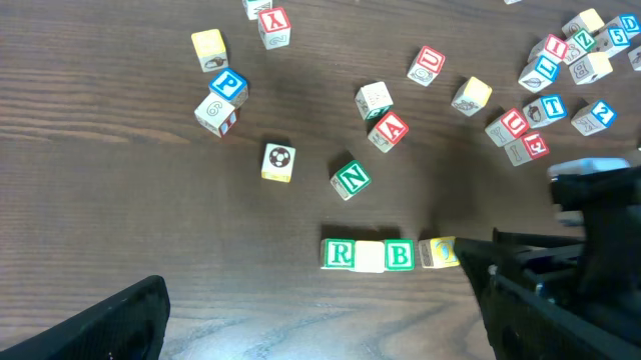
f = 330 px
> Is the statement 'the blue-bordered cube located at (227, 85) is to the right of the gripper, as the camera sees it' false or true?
False.
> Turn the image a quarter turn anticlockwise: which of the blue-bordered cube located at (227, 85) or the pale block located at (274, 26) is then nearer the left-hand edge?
The pale block.
